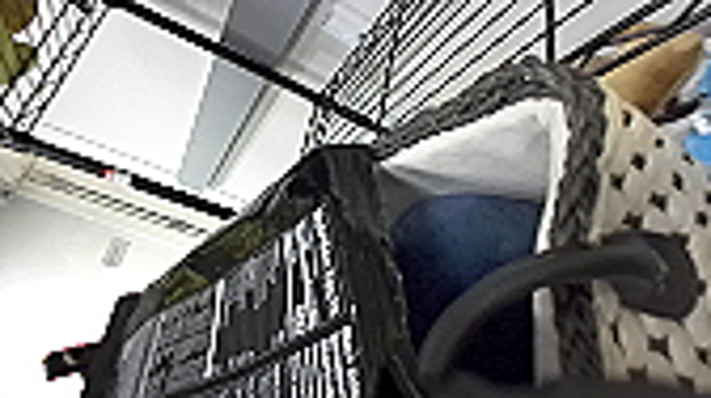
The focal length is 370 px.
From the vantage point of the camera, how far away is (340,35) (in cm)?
58.1

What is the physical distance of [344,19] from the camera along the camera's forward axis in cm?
55.3

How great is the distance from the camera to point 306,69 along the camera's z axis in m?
0.658

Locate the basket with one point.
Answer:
(645,213)

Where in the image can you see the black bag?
(268, 311)

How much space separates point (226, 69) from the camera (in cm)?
71.0
